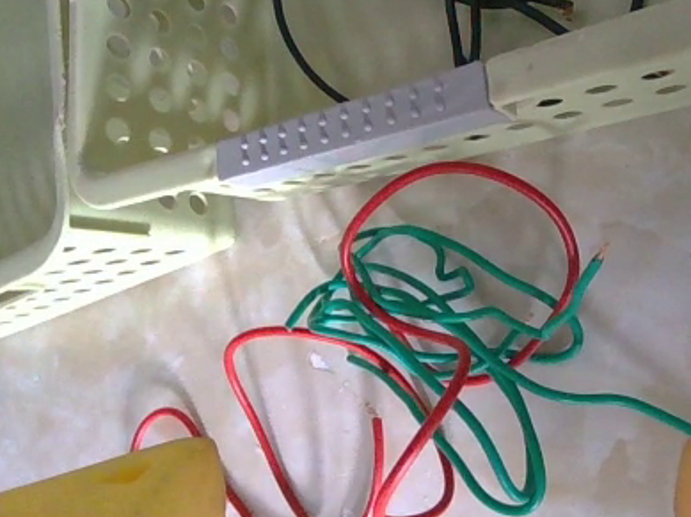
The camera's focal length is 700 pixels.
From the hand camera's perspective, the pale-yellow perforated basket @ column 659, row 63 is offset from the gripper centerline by 4.0 centimeters up.
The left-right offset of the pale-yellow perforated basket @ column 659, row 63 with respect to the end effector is 4.1 centimeters to the right.
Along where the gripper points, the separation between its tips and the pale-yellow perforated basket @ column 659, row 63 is 6.4 centimeters.
